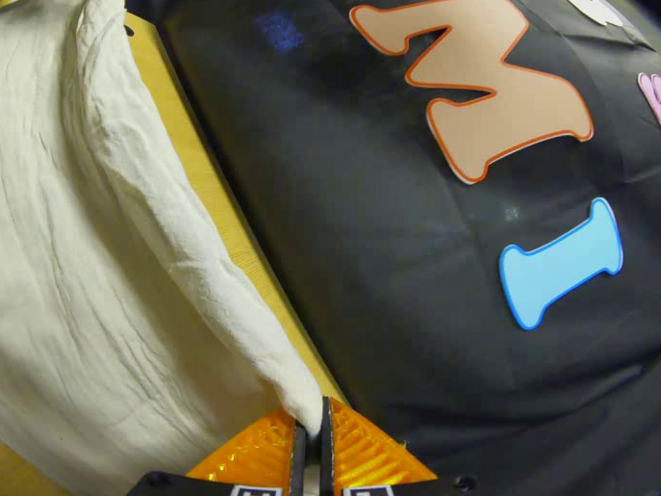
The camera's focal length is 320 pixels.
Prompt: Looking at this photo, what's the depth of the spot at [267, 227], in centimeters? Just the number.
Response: 53.2

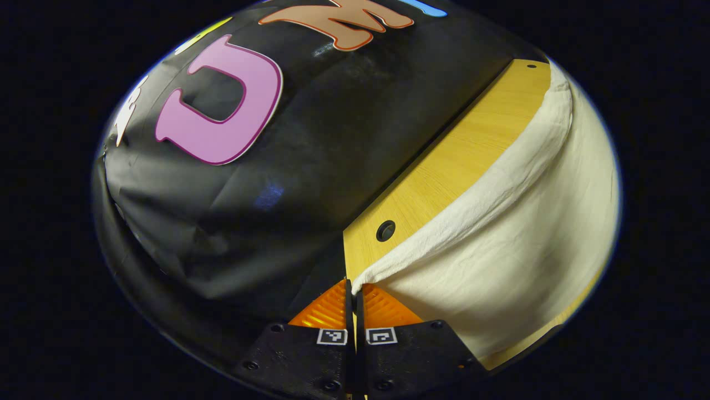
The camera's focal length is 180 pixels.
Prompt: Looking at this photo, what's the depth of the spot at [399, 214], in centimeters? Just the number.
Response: 36.3

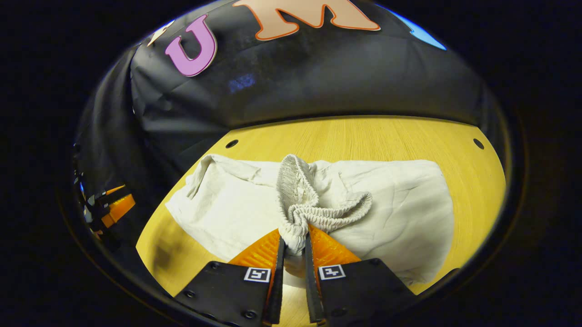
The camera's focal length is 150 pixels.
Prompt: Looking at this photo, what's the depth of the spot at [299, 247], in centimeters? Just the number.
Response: 10.2

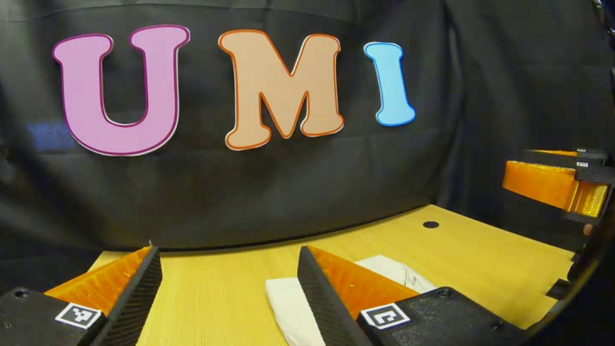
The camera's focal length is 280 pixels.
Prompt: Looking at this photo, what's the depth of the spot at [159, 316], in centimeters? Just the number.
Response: 39.6

